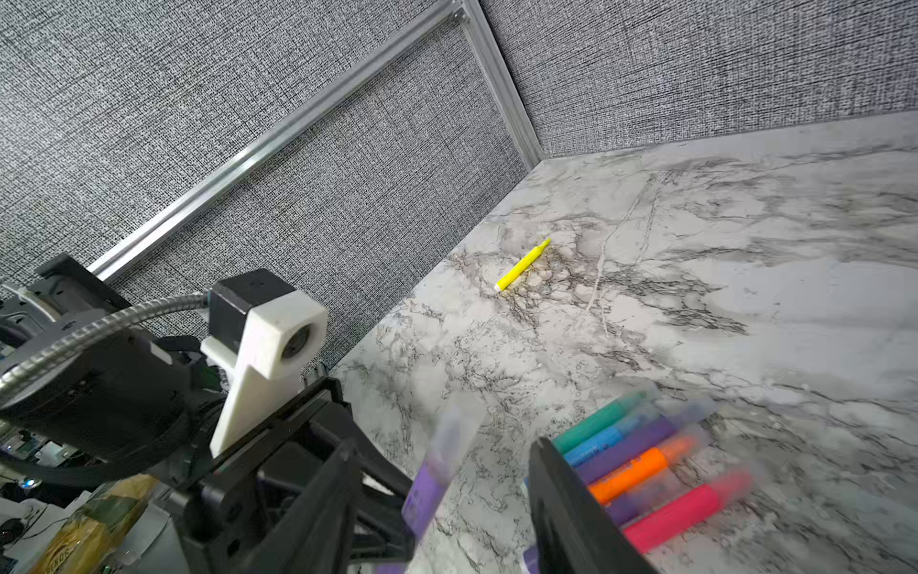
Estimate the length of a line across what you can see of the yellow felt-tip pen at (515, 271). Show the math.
Real size ~ 12.3 cm
Opposite edges: (496, 290), (550, 239)
Apparent size = sqrt((550 - 496)**2 + (290 - 239)**2) = 74 px
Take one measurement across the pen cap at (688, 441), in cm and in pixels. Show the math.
Real size ~ 3.4 cm
Opposite edges: (664, 457), (704, 431)
Apparent size = sqrt((704 - 664)**2 + (457 - 431)**2) = 48 px
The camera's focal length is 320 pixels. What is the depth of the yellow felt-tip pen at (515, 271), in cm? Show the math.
Distance = focal length * real size / apparent size = 320 * 12.3 / 74 = 53.2 cm
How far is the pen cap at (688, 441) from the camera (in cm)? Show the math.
Distance = focal length * real size / apparent size = 320 * 3.4 / 48 = 22.7 cm
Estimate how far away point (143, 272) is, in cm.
56.4
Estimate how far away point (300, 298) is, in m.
0.161
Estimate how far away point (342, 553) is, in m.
0.079
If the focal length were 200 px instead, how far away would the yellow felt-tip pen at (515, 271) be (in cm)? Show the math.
Distance = focal length * real size / apparent size = 200 * 12.3 / 74 = 33.2 cm
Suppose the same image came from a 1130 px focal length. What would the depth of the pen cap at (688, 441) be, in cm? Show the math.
Distance = focal length * real size / apparent size = 1130 * 3.4 / 48 = 80.0 cm
